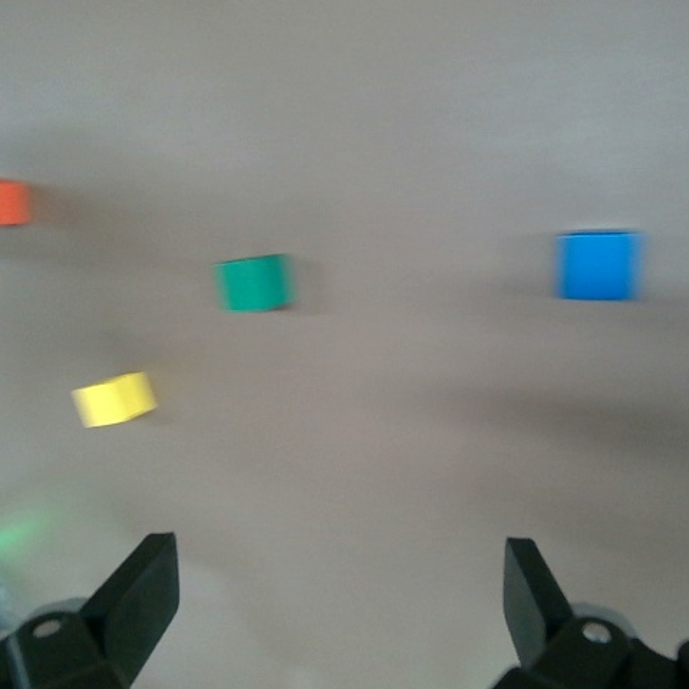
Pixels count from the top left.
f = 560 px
Q: Out of the blue block at (597, 261) and the green cube at (256, 283), which is closer in?
[1] the blue block
[2] the green cube
A: [1] the blue block
Q: Quick check: width of the blue block at (597, 261)?
[1] 5.6 cm
[2] 8.3 cm
A: [1] 5.6 cm
Q: Any idea how wide the green cube at (256, 283) is?
[1] 7.2 cm
[2] 11.4 cm
[3] 17.9 cm
[4] 4.6 cm
A: [1] 7.2 cm
